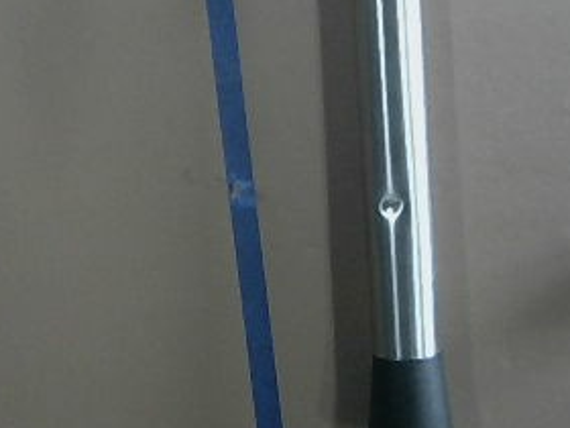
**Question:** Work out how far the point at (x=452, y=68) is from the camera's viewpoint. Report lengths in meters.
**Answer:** 0.351 m

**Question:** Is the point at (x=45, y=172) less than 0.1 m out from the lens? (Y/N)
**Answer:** N

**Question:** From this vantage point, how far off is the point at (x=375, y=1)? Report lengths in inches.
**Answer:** 13.1 in

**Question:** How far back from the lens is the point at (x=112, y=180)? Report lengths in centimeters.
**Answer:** 35.3 cm

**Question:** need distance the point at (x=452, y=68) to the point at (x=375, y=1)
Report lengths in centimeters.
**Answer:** 4.2 cm

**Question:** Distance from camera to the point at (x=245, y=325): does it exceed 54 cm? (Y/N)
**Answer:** N

